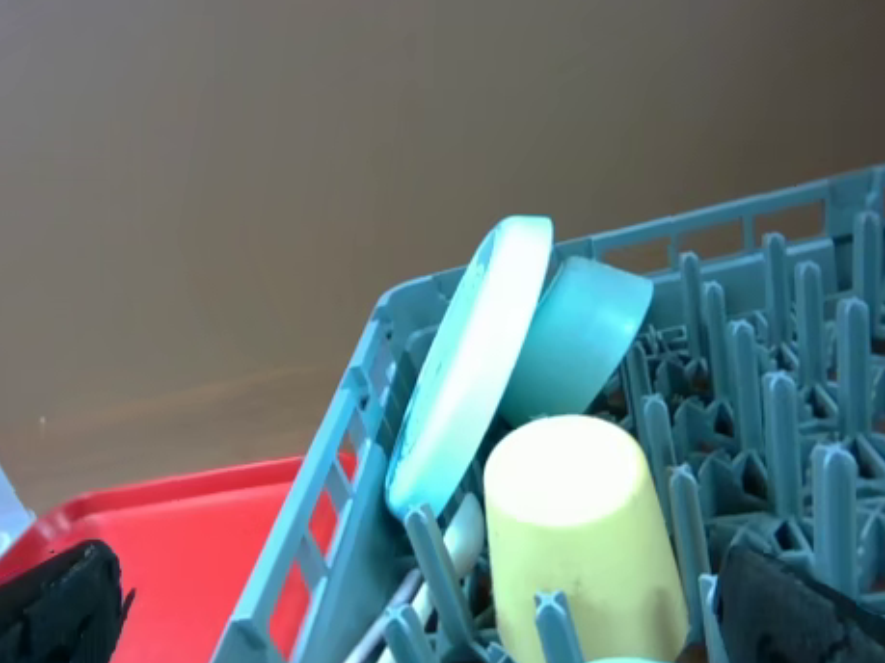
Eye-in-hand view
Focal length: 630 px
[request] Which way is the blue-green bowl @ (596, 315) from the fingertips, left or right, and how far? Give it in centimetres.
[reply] right by 8.7 centimetres
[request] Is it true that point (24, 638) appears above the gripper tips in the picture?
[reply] no
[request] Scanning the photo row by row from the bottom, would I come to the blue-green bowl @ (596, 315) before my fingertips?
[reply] no
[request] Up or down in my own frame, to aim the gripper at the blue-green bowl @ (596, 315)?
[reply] down
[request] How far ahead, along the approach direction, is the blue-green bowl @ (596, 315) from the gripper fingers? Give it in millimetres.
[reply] approx. 218 millimetres
